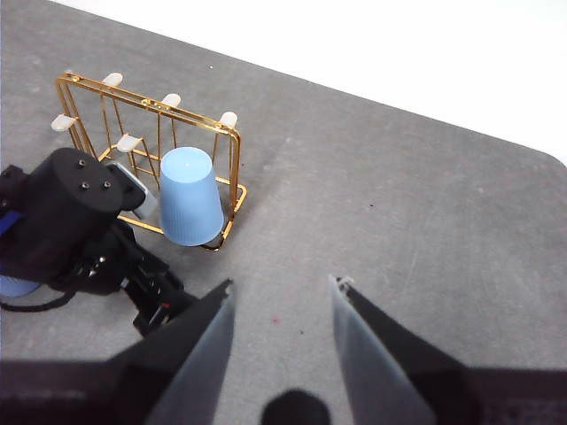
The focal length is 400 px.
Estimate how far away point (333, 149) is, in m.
0.718
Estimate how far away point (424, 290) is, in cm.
57.1
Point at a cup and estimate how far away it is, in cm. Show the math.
Pixel: (191, 219)
Edges: (192, 147), (192, 245)
Span in pixels = 245 - 147 = 98 px
Real span ≈ 12.4 cm
Distance = focal length * real span / span in pixels = 400 * 12.4 / 98 = 50.6 cm
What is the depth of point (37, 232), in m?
0.290
